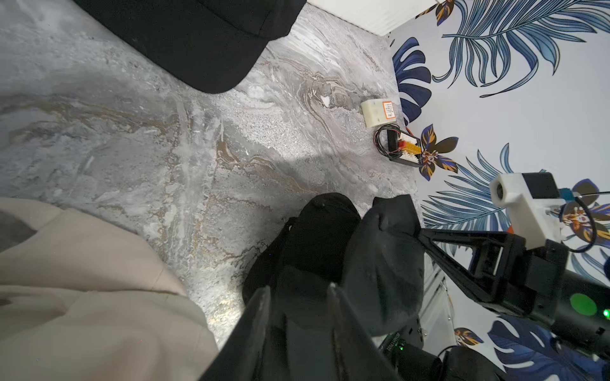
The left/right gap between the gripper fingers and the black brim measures 116 mm to the left.
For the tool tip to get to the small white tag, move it 187 mm to the right, 13 mm up and 404 mm forward.
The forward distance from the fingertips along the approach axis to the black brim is 172 mm.
